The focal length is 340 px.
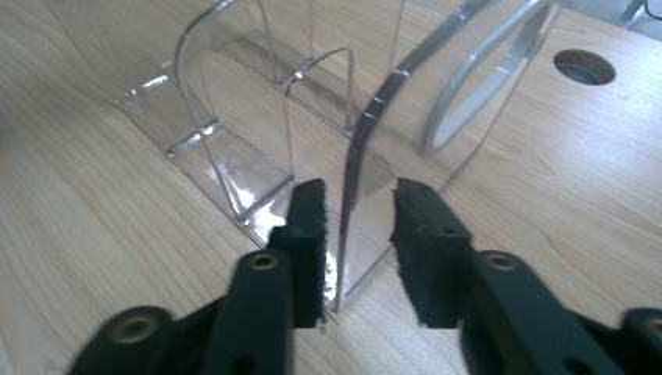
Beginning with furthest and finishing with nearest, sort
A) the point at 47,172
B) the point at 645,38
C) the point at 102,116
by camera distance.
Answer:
1. the point at 645,38
2. the point at 102,116
3. the point at 47,172

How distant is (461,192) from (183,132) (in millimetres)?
203

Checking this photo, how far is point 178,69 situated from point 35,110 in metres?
0.113

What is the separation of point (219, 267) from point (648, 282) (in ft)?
0.797

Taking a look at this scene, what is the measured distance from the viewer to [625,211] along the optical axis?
215mm

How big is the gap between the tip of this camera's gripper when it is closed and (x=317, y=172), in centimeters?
12.1

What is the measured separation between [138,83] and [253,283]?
284 millimetres

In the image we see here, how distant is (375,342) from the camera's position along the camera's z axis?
6.78 inches

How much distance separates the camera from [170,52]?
30.7 centimetres

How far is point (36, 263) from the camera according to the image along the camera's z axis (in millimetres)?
196

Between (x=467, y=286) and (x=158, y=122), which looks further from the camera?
(x=158, y=122)

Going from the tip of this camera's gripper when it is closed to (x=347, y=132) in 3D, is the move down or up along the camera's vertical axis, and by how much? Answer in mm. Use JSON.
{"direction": "up", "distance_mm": 47}

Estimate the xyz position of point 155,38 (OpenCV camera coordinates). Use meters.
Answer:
(-0.166, -0.141, 0.320)

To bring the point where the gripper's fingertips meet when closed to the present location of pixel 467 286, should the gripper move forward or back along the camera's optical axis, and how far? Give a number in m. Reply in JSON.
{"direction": "back", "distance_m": 0.042}

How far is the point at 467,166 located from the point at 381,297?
0.112 m

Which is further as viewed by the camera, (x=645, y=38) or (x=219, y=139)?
(x=645, y=38)

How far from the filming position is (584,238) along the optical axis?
0.672 ft

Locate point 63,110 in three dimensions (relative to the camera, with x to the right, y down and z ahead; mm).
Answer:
(-211, -61, 266)

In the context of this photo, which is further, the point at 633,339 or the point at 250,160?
the point at 250,160

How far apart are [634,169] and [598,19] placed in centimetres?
19.6

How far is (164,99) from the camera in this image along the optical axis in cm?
27.3

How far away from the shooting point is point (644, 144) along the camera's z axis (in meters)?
0.246

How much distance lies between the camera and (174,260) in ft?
0.645

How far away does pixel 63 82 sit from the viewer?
0.935 feet

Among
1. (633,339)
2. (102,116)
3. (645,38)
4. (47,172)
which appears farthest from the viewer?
(645,38)

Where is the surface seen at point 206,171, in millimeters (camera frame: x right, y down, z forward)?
(-85, -11, 232)

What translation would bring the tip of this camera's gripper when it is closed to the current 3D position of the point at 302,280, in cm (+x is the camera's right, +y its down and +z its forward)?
(-1.5, 1.5, -3.4)
